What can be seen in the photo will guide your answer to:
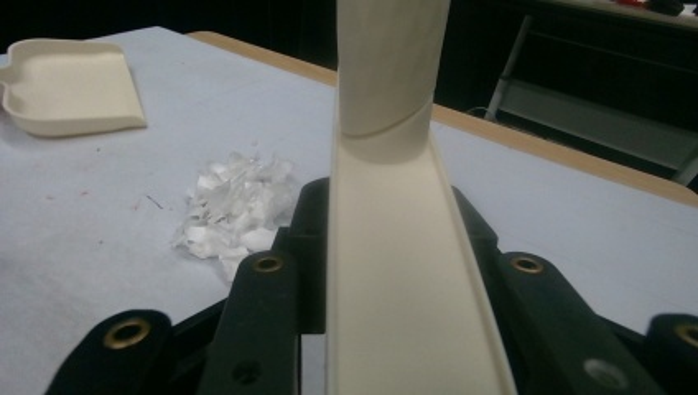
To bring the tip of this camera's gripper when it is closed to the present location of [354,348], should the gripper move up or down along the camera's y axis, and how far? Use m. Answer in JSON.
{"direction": "down", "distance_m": 0.020}

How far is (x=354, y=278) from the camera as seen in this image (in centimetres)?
7.3

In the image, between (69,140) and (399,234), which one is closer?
(399,234)

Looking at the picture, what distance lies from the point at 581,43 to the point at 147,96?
1522 mm

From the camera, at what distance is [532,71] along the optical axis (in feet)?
4.832

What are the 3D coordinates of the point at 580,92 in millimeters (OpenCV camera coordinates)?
(928, -418, 1422)

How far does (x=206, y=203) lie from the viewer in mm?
272

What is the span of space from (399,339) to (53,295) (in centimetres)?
22.3

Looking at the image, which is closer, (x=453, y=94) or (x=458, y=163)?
(x=458, y=163)

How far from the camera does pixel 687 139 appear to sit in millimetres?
1318

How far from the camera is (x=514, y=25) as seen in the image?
4.695 ft

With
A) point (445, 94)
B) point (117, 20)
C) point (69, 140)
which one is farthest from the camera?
point (445, 94)

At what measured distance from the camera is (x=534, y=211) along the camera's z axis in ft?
1.020

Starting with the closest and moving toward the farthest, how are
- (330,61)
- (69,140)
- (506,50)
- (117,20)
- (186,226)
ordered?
(186,226) → (69,140) → (117,20) → (506,50) → (330,61)

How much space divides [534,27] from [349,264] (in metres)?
1.651

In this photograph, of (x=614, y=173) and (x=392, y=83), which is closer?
(x=392, y=83)

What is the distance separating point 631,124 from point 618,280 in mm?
1493

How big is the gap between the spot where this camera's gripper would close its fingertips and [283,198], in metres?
0.185

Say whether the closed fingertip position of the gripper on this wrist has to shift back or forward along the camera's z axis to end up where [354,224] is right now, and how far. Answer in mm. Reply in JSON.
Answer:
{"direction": "back", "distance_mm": 29}

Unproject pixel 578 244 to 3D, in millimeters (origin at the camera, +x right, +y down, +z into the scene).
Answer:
(184, 38, 284)

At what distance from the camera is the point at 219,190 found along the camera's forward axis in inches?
11.24

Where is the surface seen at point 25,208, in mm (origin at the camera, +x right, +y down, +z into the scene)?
(-226, 8, 249)

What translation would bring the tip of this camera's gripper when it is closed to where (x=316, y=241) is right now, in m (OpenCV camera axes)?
(-0.016, 0.003, -0.030)

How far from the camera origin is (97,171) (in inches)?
11.36

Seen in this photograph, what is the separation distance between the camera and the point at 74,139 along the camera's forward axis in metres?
0.320

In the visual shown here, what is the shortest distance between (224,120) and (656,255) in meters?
0.407

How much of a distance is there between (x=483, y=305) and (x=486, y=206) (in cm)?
26.1
